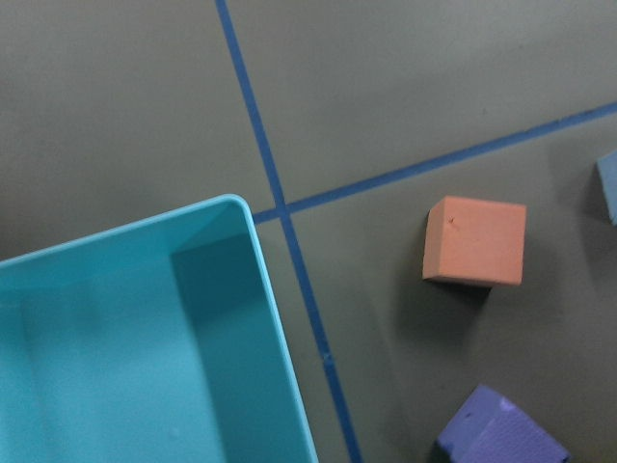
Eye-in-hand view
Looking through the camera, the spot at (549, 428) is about 15.0 inches away.
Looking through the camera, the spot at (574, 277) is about 15.6 inches away.
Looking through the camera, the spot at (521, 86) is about 16.6 inches away.
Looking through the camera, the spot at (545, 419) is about 15.0 inches away.
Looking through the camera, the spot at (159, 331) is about 15.6 inches away.
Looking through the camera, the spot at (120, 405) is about 15.3 inches away.
